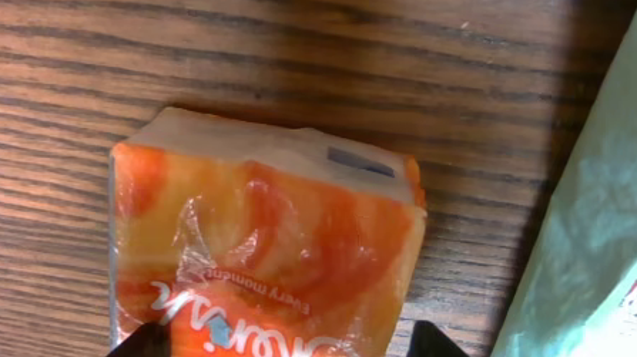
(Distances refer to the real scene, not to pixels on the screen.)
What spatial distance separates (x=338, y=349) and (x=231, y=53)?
5.9 cm

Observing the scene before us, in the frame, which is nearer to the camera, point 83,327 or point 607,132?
point 607,132

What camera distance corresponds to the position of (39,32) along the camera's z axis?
0.089 metres

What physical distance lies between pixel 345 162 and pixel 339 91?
15 millimetres

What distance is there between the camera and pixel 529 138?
0.298ft

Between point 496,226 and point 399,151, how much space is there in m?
0.026

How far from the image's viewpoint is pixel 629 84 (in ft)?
0.240

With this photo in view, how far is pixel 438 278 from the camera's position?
4.11 inches

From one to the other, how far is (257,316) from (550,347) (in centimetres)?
5.6

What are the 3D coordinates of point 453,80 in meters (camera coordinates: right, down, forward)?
(0.025, -0.018, 0.088)

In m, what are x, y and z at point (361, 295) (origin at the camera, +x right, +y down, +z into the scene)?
(0.007, 0.020, 0.080)

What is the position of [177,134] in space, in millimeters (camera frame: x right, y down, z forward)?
(-26, -8, 82)

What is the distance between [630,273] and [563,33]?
0.041 meters

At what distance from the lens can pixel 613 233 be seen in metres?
0.079

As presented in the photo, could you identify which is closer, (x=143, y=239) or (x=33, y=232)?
(x=143, y=239)

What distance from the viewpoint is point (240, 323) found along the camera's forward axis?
83mm

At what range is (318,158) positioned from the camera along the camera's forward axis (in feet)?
0.271

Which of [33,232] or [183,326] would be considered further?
[33,232]

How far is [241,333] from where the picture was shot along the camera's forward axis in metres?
0.083

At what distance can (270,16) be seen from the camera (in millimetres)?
85

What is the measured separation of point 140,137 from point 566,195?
3.07 inches
